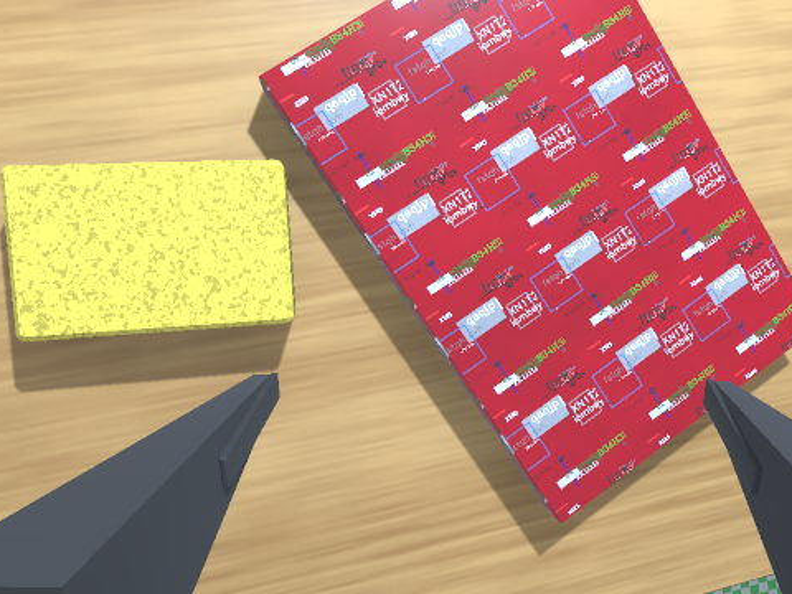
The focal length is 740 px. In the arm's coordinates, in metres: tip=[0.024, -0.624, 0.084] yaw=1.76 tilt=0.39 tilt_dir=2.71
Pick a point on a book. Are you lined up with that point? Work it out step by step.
Book: at (546, 220)
Where the gripper would land: (410, 324)
Gap right in the image ≈ 0.057 m
Gap up in the image ≈ 0.048 m
Image right, in the arm's axes = (cos(yaw), sin(yaw)) = (cos(1.76), sin(1.76)) = (-0.188, 0.982)
Image up, in the arm's axes = (-sin(yaw), cos(yaw)) = (-0.982, -0.188)
Move = gap right × image right + gap up × image up = 0.057 × (-0.188, 0.982) + 0.048 × (-0.982, -0.188) = (-0.058, 0.047) m
Target = tip + move = (0.024, -0.624) + (-0.058, 0.047) = (-0.034, -0.577) m
Distance to move = √((-0.058)² + 0.047²) = 0.075 m
Lined up (within 0.02 m)? 0.075 ≥ 0.02, so no
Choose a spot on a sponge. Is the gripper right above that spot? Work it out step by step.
Sponge: at (147, 246)
Where the gripper would land: (410, 324)
Gap right in the image ≈ -0.105 m
Gap up in the image ≈ 0.034 m
Image right, in the arm's axes = (cos(yaw), sin(yaw)) = (cos(1.76), sin(1.76)) = (-0.188, 0.982)
Image up, in the arm's axes = (-sin(yaw), cos(yaw)) = (-0.982, -0.188)
Move = gap right × image right + gap up × image up = -0.105 × (-0.188, 0.982) + 0.034 × (-0.982, -0.188) = (-0.014, -0.110) m
Target = tip + move = (0.024, -0.624) + (-0.014, -0.110) = (0.010, -0.734) m
Distance to move = √((-0.014)² + (-0.110)²) = 0.111 m
Lined up (within 0.02 m)? 0.111 ≥ 0.02, so no
